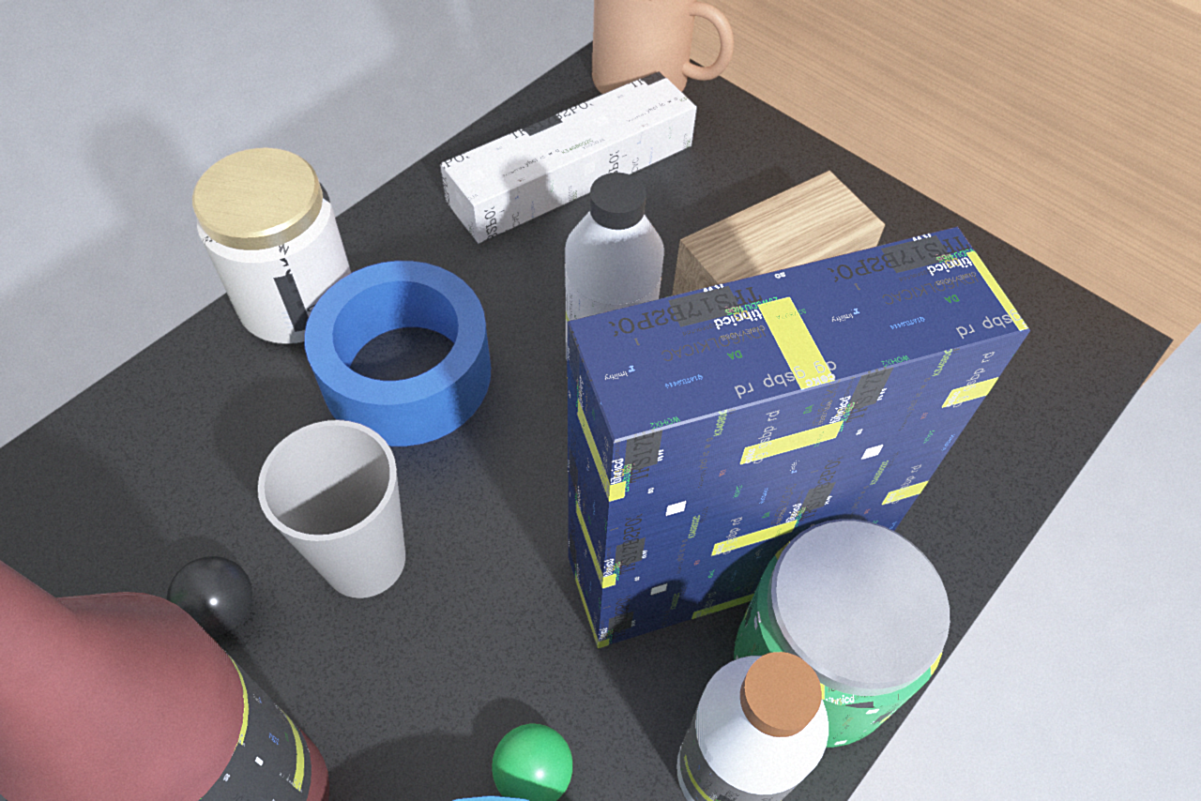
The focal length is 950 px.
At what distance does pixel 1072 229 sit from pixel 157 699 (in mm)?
685

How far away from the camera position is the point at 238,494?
22.47 inches

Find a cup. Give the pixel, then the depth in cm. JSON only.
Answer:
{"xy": [336, 497], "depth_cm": 53.0}

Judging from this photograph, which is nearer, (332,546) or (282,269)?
(332,546)

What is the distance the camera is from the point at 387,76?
2.00 metres

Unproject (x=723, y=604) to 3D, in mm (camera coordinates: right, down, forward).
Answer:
(69, 114, 532)

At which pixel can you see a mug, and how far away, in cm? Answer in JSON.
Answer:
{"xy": [652, 41], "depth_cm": 71.2}

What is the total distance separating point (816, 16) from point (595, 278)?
370 millimetres

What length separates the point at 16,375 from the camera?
5.187 feet

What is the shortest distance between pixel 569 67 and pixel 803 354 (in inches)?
20.20

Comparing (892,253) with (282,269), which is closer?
(892,253)

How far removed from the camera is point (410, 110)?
6.400 feet

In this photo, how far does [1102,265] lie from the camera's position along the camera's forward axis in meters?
0.72

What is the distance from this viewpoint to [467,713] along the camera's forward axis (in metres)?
0.51

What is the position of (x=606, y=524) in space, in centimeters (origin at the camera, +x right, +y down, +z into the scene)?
(0.3, 5.1, 39.3)

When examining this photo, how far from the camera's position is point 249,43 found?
2.05 m

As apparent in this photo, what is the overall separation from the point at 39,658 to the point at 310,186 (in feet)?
1.18

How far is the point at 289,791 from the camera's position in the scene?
1.370 ft

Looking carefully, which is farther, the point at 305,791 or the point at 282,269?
the point at 282,269
